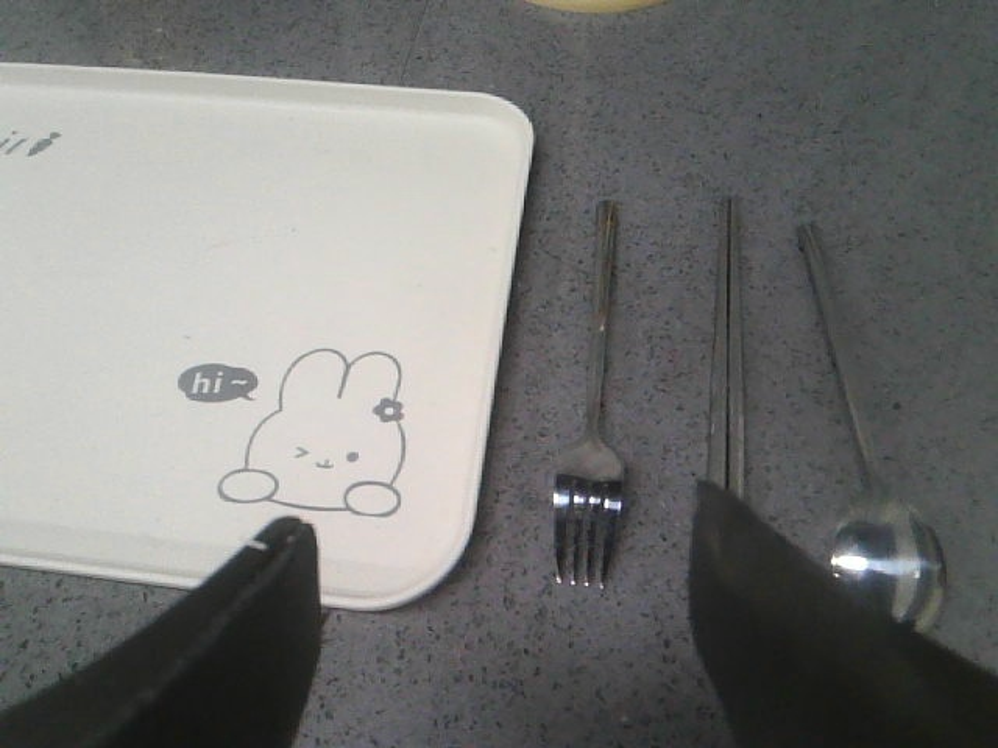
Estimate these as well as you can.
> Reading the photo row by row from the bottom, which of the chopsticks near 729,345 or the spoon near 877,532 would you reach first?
the spoon
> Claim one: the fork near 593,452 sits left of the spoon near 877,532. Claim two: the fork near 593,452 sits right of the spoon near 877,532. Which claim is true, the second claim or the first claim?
the first claim
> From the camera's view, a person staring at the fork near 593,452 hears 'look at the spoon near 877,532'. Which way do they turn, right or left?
right
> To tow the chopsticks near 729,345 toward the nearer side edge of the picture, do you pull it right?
yes
